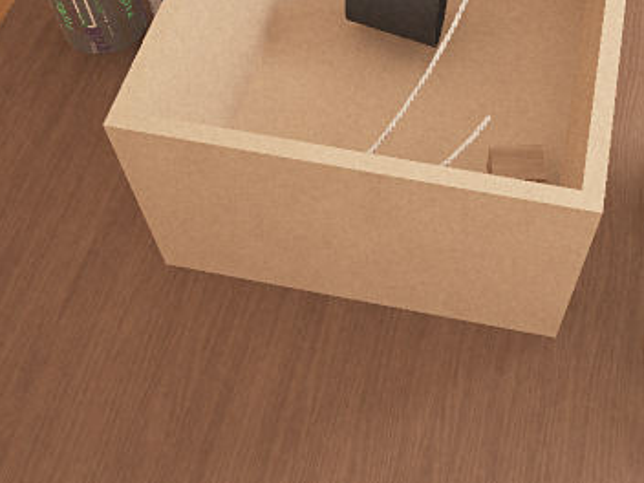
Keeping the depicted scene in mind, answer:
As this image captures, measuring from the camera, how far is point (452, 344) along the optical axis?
64.1 centimetres

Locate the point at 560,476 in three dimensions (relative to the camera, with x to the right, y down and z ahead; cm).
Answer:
(16.1, 15.9, 58.6)

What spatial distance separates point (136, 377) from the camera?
64.7 cm

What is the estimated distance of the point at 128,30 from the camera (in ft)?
2.598

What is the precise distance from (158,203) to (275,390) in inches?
6.04

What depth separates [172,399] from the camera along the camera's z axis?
0.636 metres

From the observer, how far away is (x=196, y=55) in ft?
2.100

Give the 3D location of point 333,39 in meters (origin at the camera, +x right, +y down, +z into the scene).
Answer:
(0.011, -0.181, 0.798)

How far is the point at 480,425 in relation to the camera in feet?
1.996

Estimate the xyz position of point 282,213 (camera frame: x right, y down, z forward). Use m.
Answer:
(-0.025, -0.018, 0.583)

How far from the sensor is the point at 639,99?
745 mm

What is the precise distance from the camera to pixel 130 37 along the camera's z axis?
0.799 m

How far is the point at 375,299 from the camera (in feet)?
2.154
